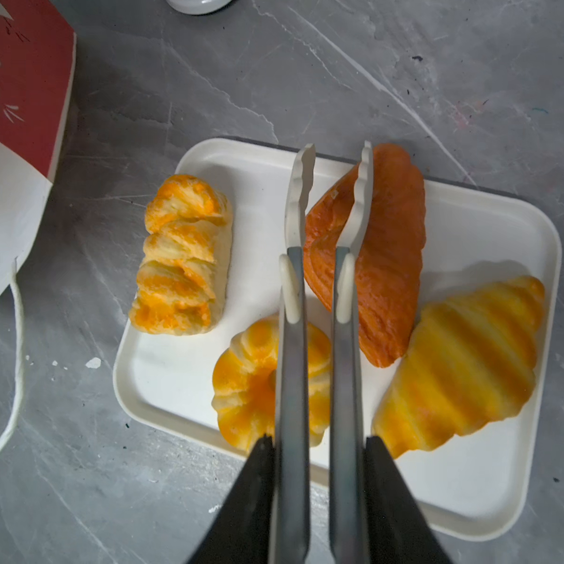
**Question:** Should someone behind the camera, looking the same way, grab the white tray at 480,488 with their right or left hand to avoid reaching across their body? Answer in JSON.
**Answer:** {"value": "right"}

**Question:** If I push the croissant at 466,351 from its left side, will it move away from the centre or toward the centre of the photo? Answer in JSON.
**Answer:** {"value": "away from the centre"}

**Question:** In standard pixel coordinates, does the croissant at 466,351 have a smaller x-coordinate than the twist loaf at 182,259? Answer in JSON.
**Answer:** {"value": "no"}

**Question:** Would a person facing the camera see the fluted bun at 245,386 to the right of the brown triangular pastry at 387,254? Answer in JSON.
**Answer:** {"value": "yes"}

**Question:** Seen from the wrist camera, if the arm fetches the twist loaf at 182,259 and brings it back to the gripper's starting point, is the trip back a move to the left? Answer in JSON.
**Answer:** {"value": "no"}

**Question:** If you stood opposite the camera facing the lens, which side is the white tray at 480,488 on, right or left? Answer in JSON.
**Answer:** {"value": "left"}

